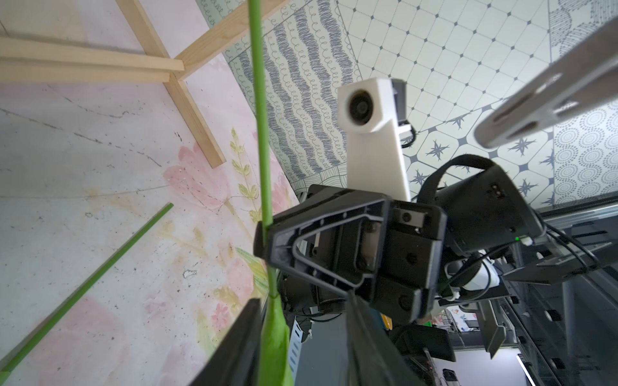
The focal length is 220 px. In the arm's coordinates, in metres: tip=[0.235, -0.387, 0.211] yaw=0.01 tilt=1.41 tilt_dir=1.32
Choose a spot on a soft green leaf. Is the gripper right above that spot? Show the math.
Soft green leaf: pixel (274, 341)
Where the gripper would land: (89, 359)
Offset right in the picture ≈ 0.007 m
Offset up in the picture ≈ -0.007 m (measured parallel to the ground, though from here the point appears above the landing spot)
Picture right, in the arm's axes = (cos(yaw), sin(yaw)) = (cos(0.01), sin(0.01)) = (1.000, 0.010)
Picture up, in the arm's axes = (-sin(yaw), cos(yaw)) = (-0.010, 1.000)
Move = offset right × picture right + offset up × picture up = 0.007 × (1.000, 0.010) + (-0.007) × (-0.010, 1.000) = (0.007, -0.007) m
Goal = tip + move = (0.235, -0.387) + (0.007, -0.007) = (0.242, -0.394) m
Length of the move = √(0.007² + (-0.007)²) = 0.010 m
Lined up (within 0.02 m)? 0.010 < 0.02, so yes
